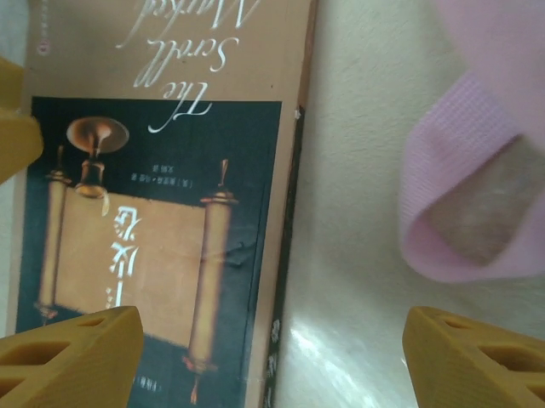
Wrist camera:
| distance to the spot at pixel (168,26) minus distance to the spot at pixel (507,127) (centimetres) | 3.7 |
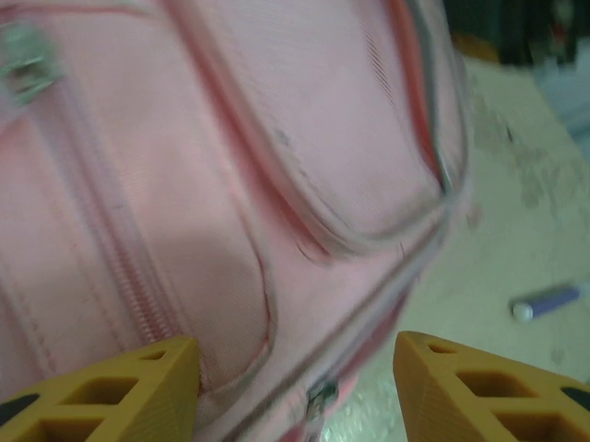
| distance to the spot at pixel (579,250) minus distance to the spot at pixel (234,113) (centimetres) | 30.1 |
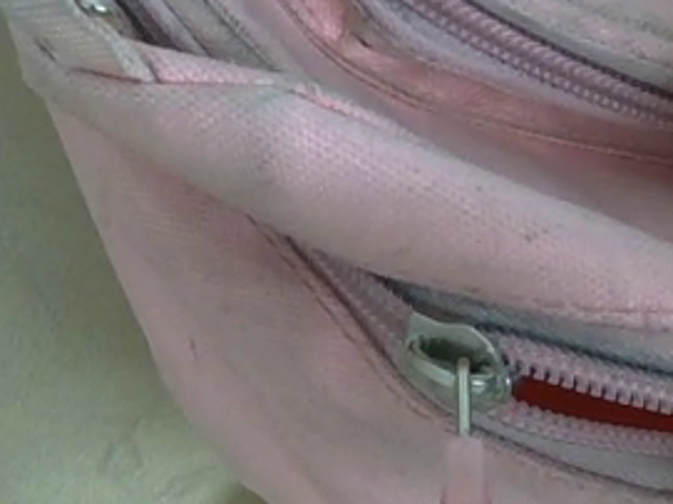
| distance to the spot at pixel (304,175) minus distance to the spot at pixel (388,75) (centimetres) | -2.6 |
